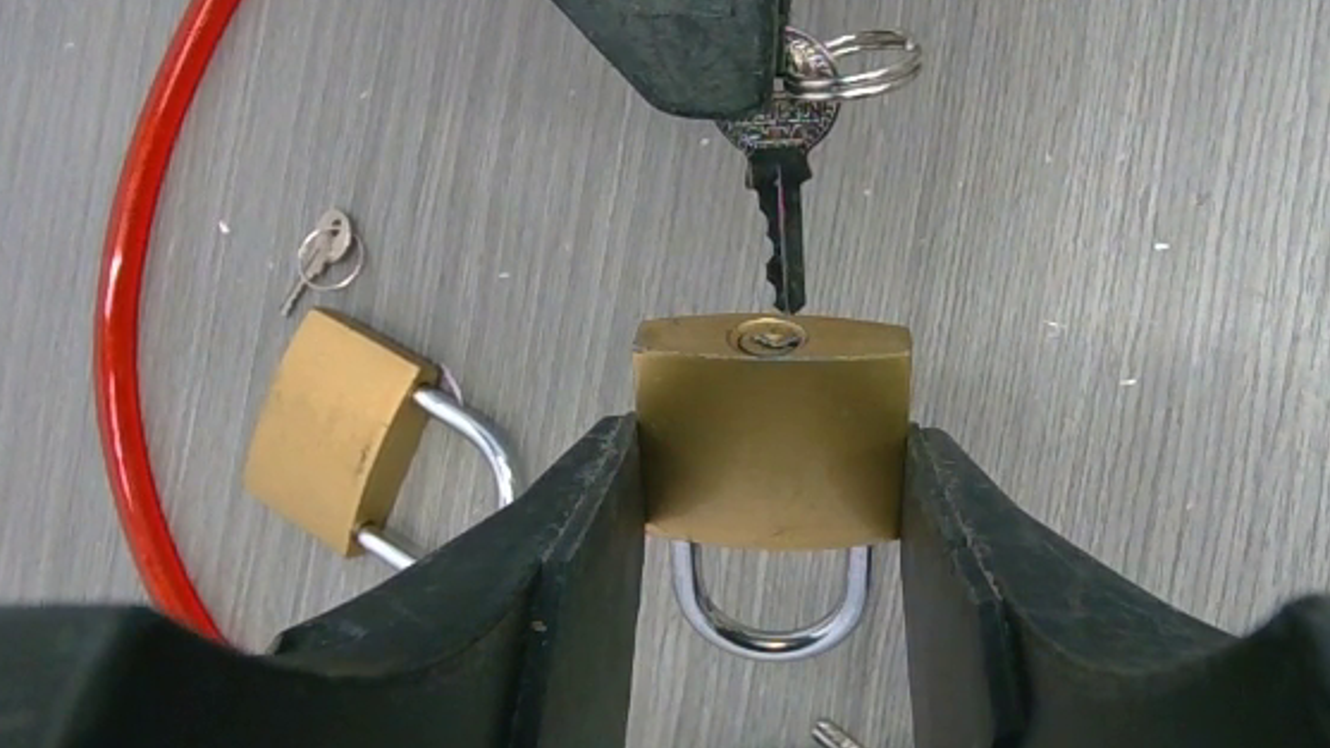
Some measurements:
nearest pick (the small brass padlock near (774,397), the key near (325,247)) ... The small brass padlock
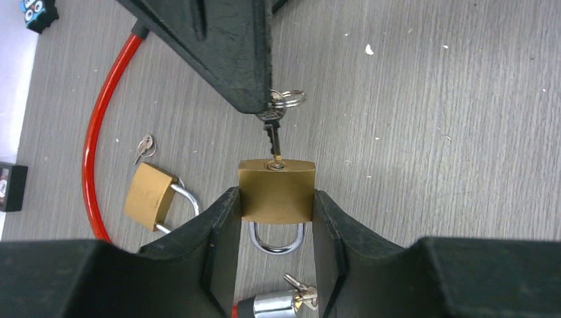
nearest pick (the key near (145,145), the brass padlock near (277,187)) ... The brass padlock
